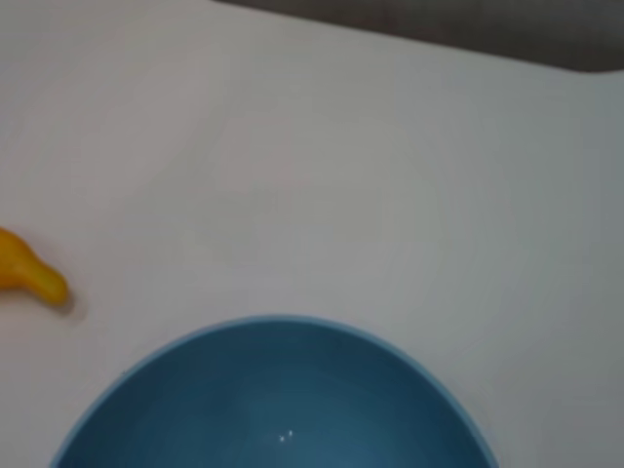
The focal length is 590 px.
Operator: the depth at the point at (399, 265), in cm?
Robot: It's 32.6 cm away.
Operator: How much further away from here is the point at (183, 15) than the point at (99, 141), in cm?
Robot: It's 11.0 cm deeper.
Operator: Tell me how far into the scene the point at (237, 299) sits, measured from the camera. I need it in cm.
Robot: It's roughly 31.5 cm from the lens.
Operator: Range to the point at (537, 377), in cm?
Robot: Estimated at 28.0 cm.
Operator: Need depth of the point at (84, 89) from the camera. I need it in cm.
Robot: 44.9 cm, roughly.
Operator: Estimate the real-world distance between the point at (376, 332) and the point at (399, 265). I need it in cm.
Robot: About 4.5 cm, straight-line.
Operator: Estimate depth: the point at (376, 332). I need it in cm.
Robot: Estimated at 29.9 cm.
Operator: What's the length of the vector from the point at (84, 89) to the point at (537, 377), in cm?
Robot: Looks like 37.2 cm.
